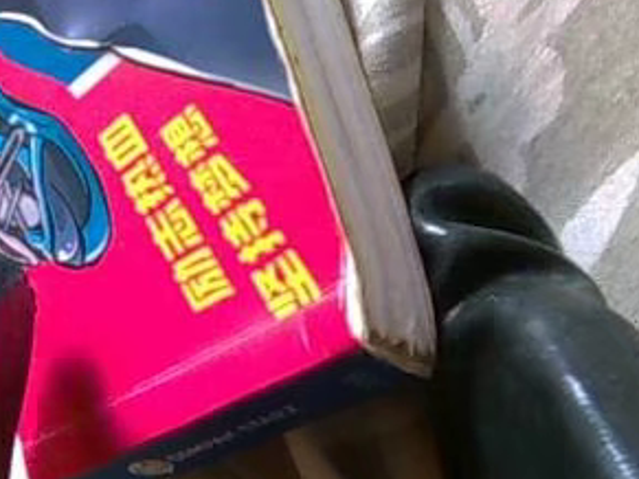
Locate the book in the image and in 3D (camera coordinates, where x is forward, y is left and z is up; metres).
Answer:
(62, 60), at (0.119, 0.036, 0.025)

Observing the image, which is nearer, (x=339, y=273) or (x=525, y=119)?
(x=339, y=273)

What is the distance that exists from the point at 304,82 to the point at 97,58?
0.118 ft

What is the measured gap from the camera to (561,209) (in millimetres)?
100

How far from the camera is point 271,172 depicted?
9.1cm

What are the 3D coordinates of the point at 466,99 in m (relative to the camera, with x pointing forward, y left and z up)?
(0.110, -0.017, 0.016)

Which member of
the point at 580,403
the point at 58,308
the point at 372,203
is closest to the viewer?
the point at 580,403

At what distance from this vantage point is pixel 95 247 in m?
0.107

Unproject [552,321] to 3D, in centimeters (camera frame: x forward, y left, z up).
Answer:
(7.5, -1.9, -0.7)

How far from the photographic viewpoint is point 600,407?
0.066 metres

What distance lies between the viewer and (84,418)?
0.100 m

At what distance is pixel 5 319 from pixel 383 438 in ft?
0.154

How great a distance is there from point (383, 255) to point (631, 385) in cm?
2.6

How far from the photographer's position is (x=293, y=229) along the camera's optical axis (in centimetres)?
8.7

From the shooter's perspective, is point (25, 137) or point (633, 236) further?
point (25, 137)

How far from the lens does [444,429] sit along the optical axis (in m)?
0.086

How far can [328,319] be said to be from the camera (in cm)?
8.1
